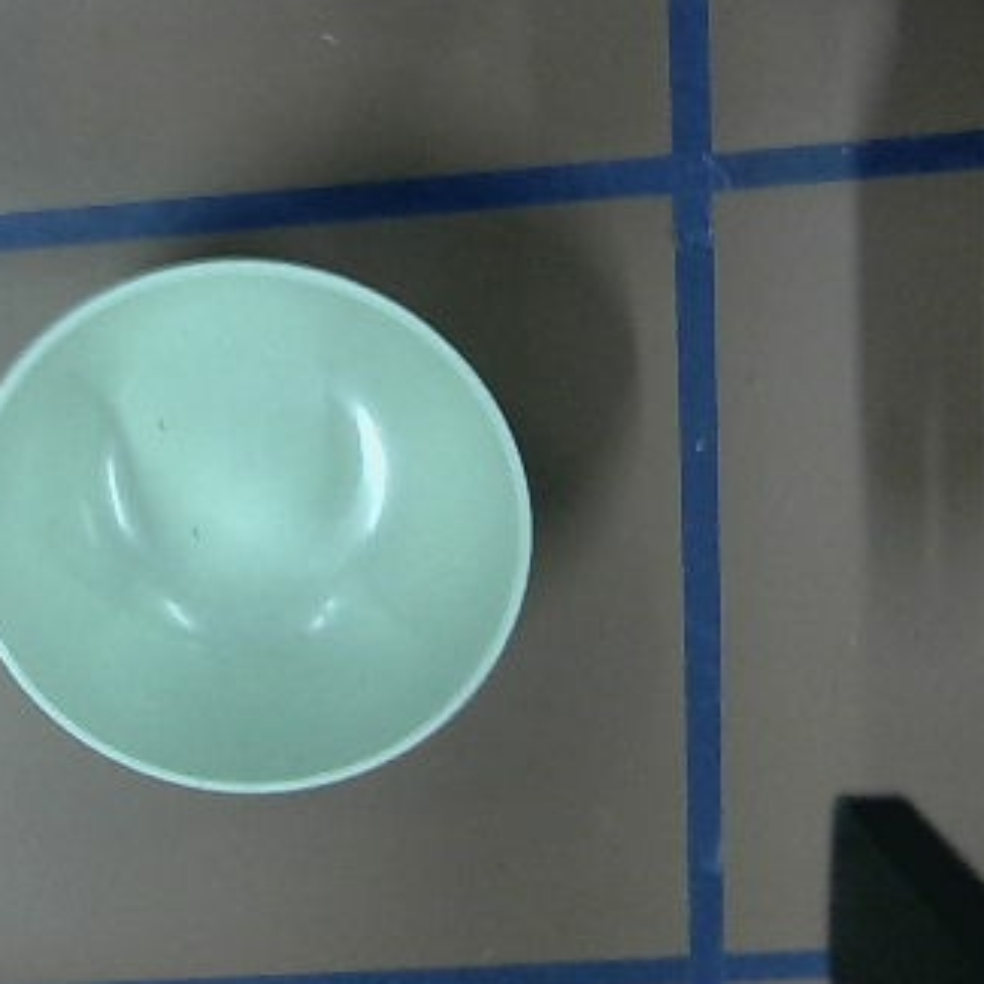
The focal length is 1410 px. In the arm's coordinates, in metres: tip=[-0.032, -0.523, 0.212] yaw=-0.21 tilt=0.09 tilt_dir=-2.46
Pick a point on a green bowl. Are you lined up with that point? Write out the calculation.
Green bowl: at (246, 525)
Where the gripper would land: (384, 409)
Error right in the image ≈ -0.038 m
Error up in the image ≈ -0.035 m
Image right, in the arm's axes = (cos(yaw), sin(yaw)) = (cos(-0.21), sin(-0.21)) = (0.978, -0.208)
Image up, in the arm's axes = (-sin(yaw), cos(yaw)) = (0.208, 0.978)
Move = error right · image right + error up · image up = -0.038 · (0.978, -0.208) + (-0.035) · (0.208, 0.978) = (-0.044, -0.026) m
New position = tip + move = (-0.032, -0.523) + (-0.044, -0.026) = (-0.076, -0.549) m
Distance to move = √((-0.044)² + (-0.026)²) = 0.051 m
Lined up (within 0.02 m)? 0.051 ≥ 0.02, so no
